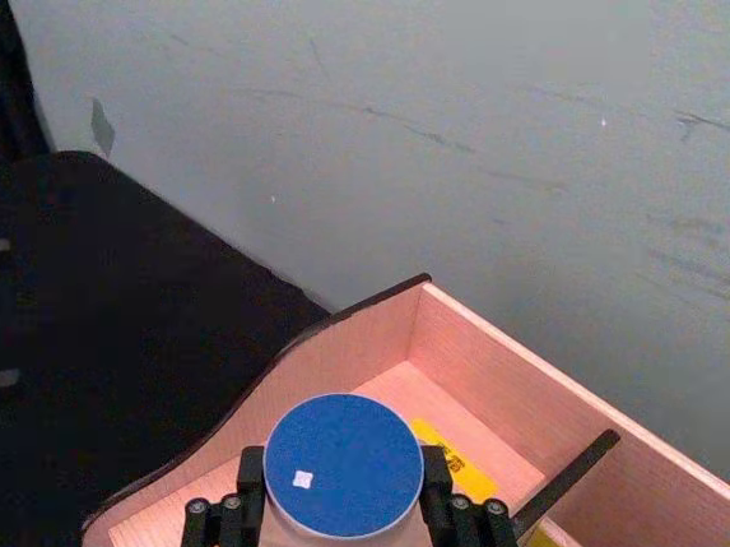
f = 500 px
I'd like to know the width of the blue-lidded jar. Edge to edge, the blue-lidded jar spans 4.6 cm.
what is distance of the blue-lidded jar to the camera The distance from the camera to the blue-lidded jar is 14.4 cm.
